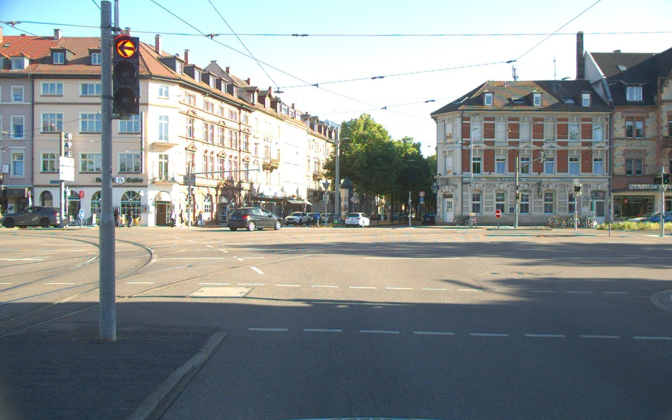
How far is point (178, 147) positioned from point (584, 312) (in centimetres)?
5483

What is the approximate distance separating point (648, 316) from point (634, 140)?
185 feet

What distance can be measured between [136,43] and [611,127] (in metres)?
60.3

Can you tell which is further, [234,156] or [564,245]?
[234,156]

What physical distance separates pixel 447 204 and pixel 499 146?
7.69 meters

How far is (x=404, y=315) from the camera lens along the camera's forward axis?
8003mm

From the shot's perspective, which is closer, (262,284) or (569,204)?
(262,284)

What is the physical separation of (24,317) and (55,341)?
6.26 ft

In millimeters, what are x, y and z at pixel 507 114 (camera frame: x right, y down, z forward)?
(17491, -9324, 57752)

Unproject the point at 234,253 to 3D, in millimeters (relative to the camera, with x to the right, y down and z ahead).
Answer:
(-3207, 1298, 17976)

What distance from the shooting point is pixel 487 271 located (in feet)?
45.2

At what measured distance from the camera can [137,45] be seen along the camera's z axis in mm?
6134

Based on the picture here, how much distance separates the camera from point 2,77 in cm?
5660

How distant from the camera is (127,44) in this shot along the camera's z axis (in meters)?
6.12

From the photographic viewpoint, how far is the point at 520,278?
1240 centimetres

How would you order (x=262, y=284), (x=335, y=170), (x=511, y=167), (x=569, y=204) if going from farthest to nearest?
1. (x=335, y=170)
2. (x=569, y=204)
3. (x=511, y=167)
4. (x=262, y=284)

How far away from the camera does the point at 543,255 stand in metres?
18.1

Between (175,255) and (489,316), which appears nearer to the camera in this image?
(489,316)

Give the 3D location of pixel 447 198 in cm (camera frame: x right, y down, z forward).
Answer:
(1162, -113, 5924)

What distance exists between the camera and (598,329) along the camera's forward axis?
24.3 ft

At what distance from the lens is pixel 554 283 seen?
38.4 feet

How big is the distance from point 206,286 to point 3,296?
3216 millimetres

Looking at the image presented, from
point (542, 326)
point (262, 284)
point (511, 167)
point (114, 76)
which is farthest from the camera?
point (511, 167)
